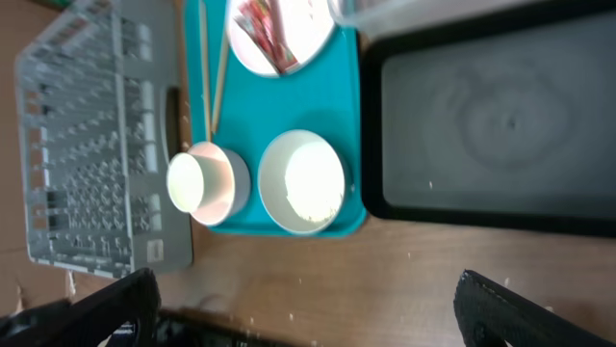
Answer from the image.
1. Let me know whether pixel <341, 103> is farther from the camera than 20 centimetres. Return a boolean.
True
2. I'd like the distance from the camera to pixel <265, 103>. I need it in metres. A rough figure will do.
The depth is 0.45 metres.
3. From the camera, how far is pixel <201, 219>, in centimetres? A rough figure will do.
It's 46 centimetres away.
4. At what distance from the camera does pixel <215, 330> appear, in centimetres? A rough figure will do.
I'd estimate 51 centimetres.
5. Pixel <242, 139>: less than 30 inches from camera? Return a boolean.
True
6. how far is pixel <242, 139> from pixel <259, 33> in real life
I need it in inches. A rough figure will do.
They're about 6 inches apart.
